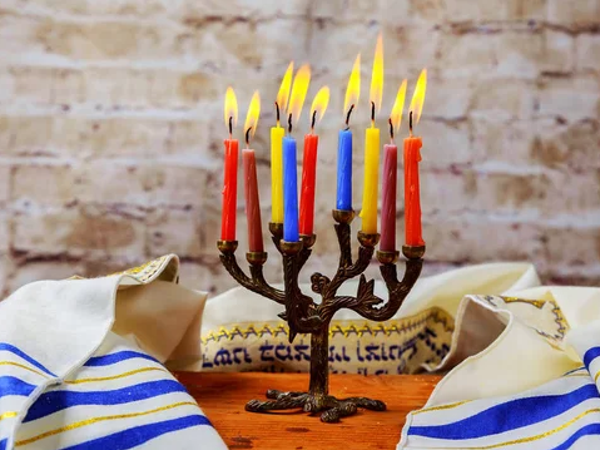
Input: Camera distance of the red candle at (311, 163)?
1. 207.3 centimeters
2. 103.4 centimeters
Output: 2
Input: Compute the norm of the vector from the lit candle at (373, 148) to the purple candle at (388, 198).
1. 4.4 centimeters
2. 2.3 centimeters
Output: 1
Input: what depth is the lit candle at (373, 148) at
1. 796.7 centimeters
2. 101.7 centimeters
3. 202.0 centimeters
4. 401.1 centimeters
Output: 2
